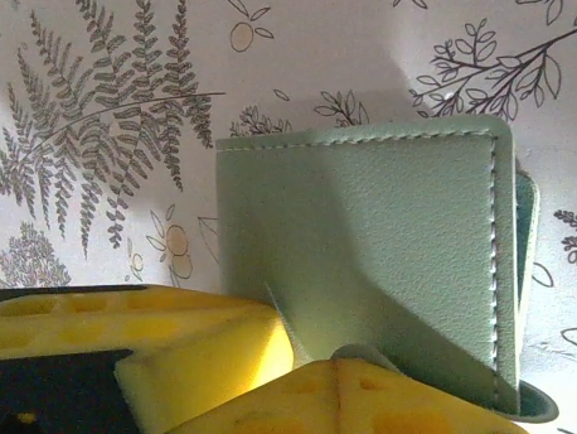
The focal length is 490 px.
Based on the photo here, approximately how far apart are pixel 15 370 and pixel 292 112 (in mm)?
79

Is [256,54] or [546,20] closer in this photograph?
[546,20]

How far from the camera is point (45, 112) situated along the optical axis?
0.21m

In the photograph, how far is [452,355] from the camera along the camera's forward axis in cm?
8.5

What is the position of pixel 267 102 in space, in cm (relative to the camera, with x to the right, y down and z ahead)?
(-0.5, -3.0, 12.9)

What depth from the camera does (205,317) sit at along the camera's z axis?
0.10 meters

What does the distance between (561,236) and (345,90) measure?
0.06 meters

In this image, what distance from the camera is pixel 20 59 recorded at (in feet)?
0.71

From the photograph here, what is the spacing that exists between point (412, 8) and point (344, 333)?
69 millimetres

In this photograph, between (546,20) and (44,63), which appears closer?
(546,20)

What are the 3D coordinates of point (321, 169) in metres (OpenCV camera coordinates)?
(0.007, -0.010, 0.100)

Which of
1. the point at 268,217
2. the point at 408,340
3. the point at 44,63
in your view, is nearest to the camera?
the point at 408,340

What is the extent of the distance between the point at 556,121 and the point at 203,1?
0.10m

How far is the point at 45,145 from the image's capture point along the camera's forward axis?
0.693ft

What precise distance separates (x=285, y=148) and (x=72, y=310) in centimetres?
5.8

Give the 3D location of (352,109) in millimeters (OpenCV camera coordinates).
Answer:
(15, -25, 112)

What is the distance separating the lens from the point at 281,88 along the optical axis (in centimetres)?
12.5

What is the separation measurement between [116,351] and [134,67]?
0.360ft

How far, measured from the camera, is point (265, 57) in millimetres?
128

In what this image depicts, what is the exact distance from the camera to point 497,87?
9.0 centimetres

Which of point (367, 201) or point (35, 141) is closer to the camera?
point (367, 201)

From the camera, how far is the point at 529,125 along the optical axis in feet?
0.29

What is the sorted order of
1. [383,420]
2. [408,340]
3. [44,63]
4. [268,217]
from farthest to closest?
[44,63]
[268,217]
[408,340]
[383,420]
